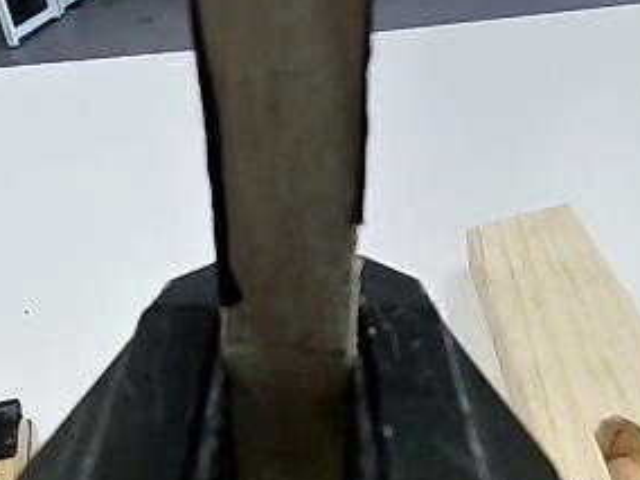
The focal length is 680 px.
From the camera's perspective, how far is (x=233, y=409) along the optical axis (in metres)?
0.068

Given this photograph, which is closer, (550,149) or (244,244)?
(244,244)

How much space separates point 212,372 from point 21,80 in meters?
0.491

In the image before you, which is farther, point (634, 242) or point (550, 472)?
point (634, 242)

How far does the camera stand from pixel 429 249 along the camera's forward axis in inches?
10.18

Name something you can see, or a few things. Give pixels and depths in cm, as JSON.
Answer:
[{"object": "wooden leg", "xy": [271, 5], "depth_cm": 5.2}]

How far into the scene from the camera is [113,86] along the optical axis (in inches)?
18.13

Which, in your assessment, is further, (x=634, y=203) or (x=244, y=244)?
(x=634, y=203)

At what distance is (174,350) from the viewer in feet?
0.230

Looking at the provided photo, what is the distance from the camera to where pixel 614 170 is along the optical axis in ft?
0.965

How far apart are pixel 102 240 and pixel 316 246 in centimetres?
25.0

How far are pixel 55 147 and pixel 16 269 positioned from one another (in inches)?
4.98

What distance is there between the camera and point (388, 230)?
27.3cm

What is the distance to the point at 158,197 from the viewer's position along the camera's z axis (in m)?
0.320

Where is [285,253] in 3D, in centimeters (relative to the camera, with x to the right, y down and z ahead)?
(-0.3, 0.1, 6.1)

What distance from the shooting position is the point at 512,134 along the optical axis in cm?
33.3

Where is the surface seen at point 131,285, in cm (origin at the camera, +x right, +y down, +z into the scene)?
(-7.2, 1.7, 26.1)
